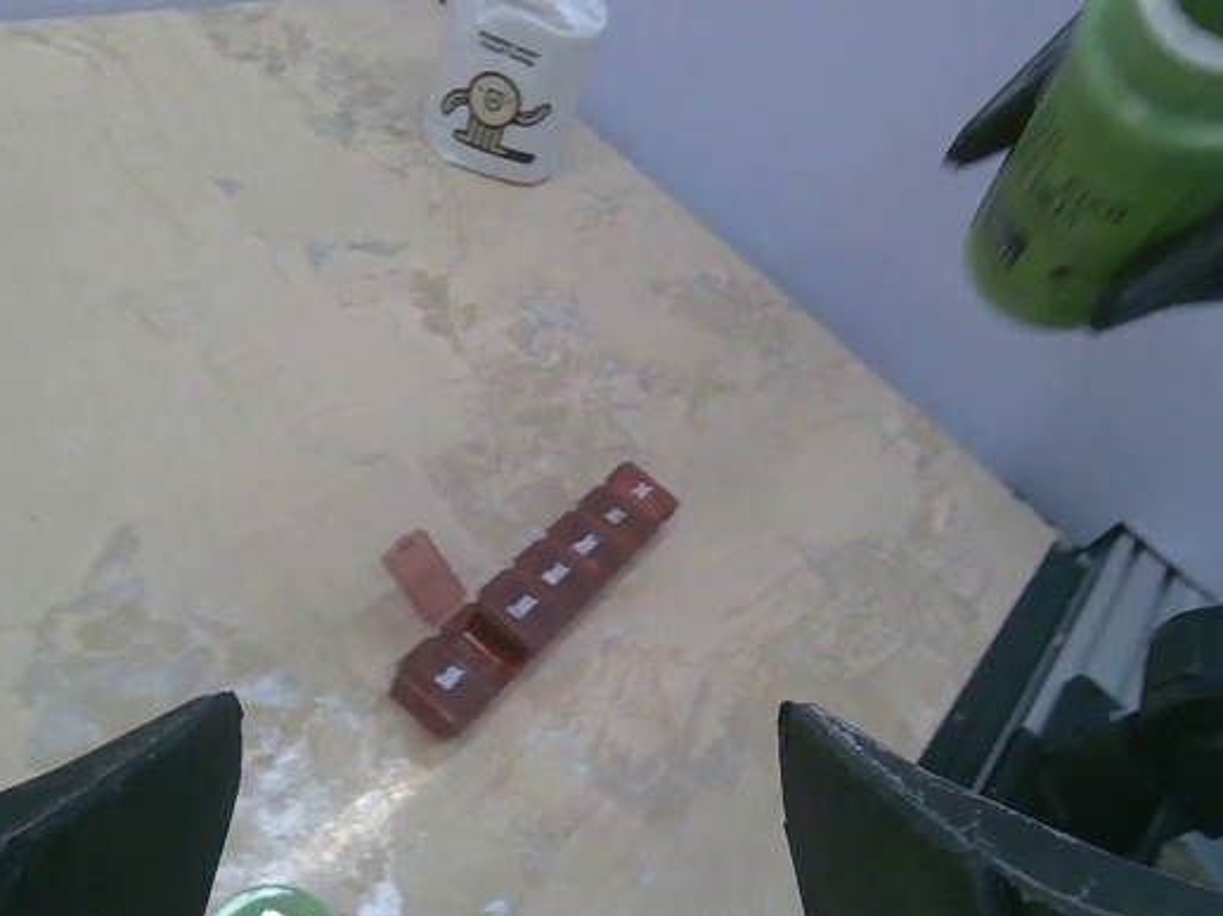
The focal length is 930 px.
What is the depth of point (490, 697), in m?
0.40
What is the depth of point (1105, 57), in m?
0.18
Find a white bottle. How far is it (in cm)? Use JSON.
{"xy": [502, 107], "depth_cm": 62.8}
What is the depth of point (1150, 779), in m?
0.45
